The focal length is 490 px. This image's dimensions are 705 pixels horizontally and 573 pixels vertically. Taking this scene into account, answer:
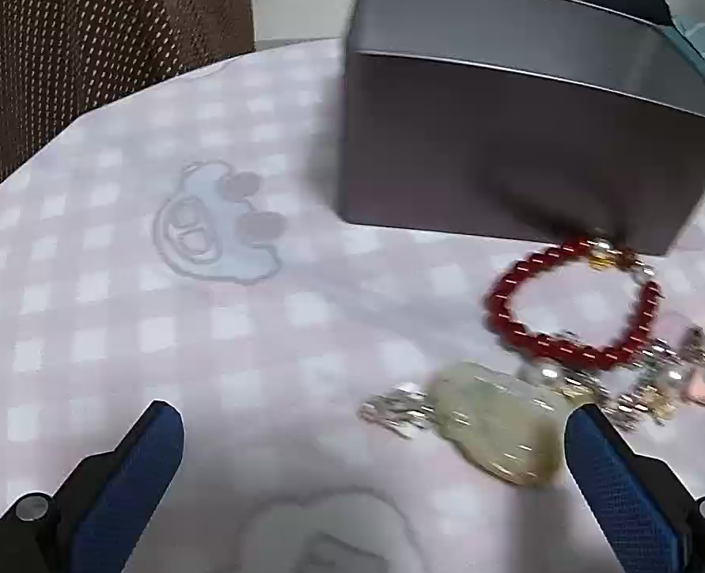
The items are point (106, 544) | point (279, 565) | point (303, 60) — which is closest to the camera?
point (106, 544)

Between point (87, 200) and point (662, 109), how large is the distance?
0.214 meters

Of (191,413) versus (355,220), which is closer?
(191,413)

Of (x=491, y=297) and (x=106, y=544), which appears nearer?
(x=106, y=544)

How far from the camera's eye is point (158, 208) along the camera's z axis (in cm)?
17.6

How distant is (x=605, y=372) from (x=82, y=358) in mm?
167

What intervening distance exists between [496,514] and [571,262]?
0.099 meters

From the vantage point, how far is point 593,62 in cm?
19.5

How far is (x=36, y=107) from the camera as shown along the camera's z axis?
0.503 meters

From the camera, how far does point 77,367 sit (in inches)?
5.26

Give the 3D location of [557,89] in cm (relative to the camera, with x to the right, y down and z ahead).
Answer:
(5.9, -5.6, 12.3)

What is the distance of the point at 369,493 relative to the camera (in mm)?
118

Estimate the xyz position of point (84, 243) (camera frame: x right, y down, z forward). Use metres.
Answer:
(-0.102, -0.016, 0.164)

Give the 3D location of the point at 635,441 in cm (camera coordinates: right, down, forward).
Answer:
(8.6, 4.9, 12.6)

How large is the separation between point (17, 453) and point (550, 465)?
0.153 metres

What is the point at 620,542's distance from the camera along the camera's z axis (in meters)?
0.076

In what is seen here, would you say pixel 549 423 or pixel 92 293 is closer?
pixel 549 423

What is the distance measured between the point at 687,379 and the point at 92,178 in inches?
9.69

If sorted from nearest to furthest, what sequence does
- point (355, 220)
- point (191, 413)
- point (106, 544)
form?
point (106, 544)
point (191, 413)
point (355, 220)

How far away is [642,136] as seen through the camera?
13.0 cm

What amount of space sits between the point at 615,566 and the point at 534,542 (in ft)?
0.086

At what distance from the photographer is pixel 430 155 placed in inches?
5.82

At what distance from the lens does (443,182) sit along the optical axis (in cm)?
15.6
